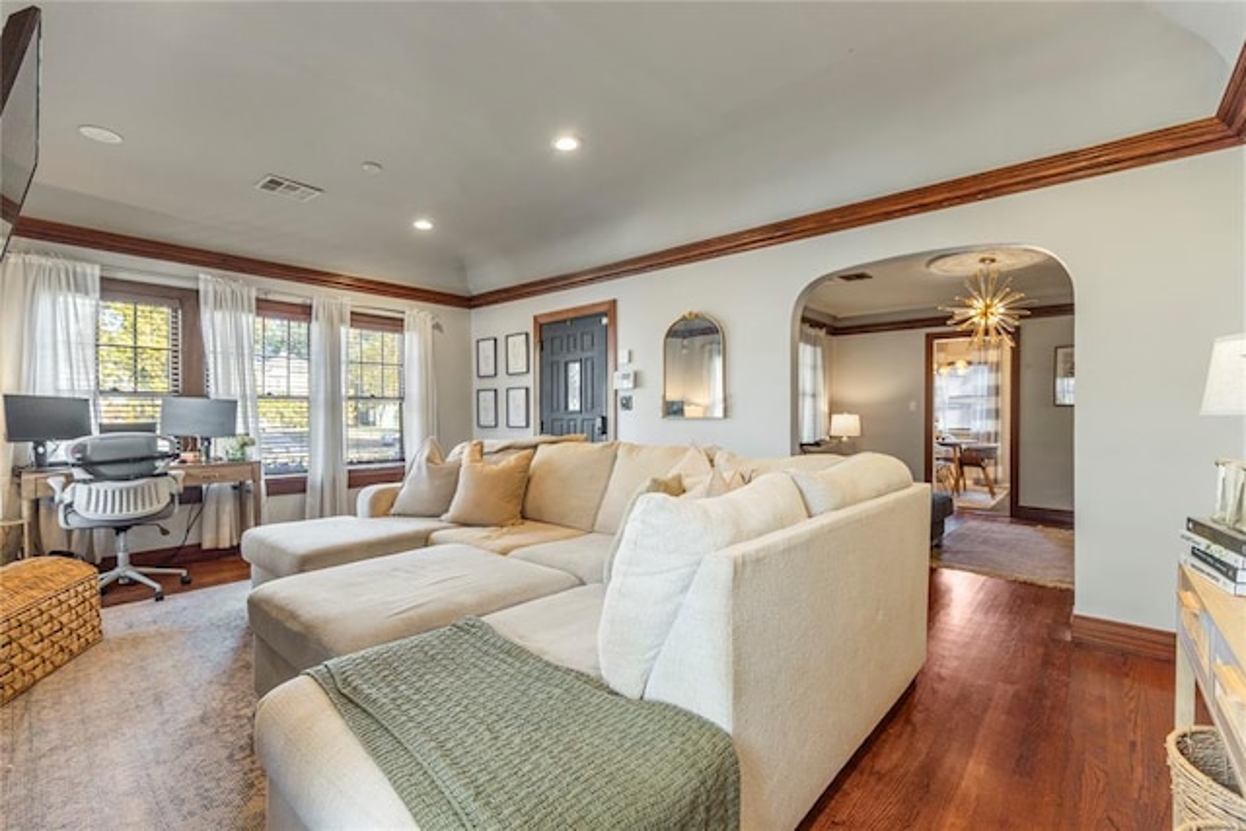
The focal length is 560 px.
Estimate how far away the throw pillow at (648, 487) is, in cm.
194.4
